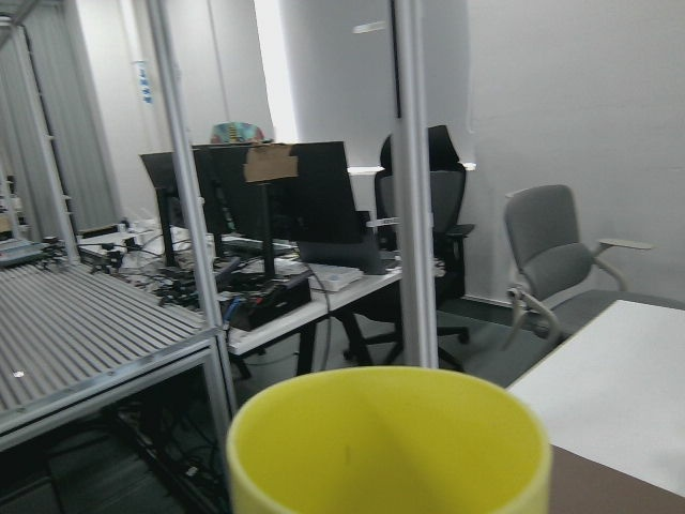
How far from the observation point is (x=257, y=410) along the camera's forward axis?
0.13 metres

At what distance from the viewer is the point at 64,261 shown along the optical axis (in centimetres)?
166.9

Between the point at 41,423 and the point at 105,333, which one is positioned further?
the point at 105,333

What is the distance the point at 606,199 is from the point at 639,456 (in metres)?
1.85

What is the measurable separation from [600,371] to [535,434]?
937 mm

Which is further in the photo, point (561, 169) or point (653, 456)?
point (561, 169)

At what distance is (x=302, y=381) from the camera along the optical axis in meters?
0.14

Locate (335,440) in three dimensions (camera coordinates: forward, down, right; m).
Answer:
(0.142, 0.051, -0.002)

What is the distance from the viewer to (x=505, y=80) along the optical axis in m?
2.45

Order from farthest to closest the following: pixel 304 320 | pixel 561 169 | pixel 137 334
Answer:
pixel 561 169, pixel 304 320, pixel 137 334

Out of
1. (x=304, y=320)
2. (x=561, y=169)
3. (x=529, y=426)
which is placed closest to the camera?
(x=529, y=426)

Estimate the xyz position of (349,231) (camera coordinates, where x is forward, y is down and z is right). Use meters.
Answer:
(1.433, -0.081, 0.019)

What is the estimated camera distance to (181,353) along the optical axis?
1.02m

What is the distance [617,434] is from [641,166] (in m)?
1.79

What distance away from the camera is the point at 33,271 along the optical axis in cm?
158.1

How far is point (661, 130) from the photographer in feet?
6.81

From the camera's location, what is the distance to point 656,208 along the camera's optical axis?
2.16 meters

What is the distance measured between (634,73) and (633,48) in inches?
3.91

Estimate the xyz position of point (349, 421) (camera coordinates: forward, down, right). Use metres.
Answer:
(0.143, 0.046, 0.002)

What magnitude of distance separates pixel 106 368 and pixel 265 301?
395mm

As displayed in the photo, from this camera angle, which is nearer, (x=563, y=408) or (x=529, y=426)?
(x=529, y=426)

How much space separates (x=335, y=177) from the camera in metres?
1.36

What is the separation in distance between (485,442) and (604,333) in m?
1.06
